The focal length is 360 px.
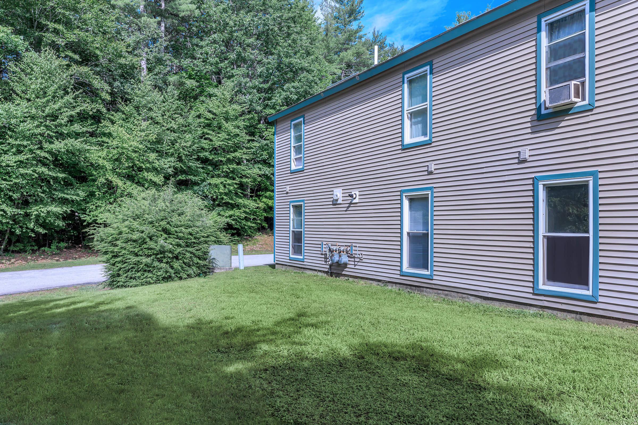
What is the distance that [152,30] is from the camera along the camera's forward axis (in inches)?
882

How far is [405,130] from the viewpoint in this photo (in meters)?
8.04

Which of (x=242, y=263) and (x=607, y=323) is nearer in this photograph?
(x=607, y=323)

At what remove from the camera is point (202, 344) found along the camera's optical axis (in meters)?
4.39

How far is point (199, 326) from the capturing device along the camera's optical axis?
521 cm

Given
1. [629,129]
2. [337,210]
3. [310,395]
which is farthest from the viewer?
[337,210]

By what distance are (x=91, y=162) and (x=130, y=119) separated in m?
3.05

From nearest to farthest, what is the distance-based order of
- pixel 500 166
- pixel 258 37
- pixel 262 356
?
pixel 262 356 < pixel 500 166 < pixel 258 37

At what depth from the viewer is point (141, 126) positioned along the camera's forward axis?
18969 mm

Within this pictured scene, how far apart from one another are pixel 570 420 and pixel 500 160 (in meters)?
4.52

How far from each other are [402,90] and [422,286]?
430 centimetres

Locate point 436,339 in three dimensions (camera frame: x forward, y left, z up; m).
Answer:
(4.41, -1.42, -1.55)

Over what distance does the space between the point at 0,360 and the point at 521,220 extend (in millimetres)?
7146

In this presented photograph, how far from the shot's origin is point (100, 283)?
10445 millimetres

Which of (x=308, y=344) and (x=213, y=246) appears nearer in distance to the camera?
(x=308, y=344)

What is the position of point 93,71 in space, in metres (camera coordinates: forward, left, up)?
(20.55, 12.73, 7.97)

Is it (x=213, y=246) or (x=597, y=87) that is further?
(x=213, y=246)

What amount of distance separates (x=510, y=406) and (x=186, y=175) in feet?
68.0

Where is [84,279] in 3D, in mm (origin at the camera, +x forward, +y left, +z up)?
(11078, 7139, -2051)

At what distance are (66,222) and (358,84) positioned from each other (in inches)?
628

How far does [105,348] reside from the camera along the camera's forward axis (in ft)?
14.2

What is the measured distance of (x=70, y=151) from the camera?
16.9 meters

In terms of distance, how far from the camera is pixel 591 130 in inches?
203
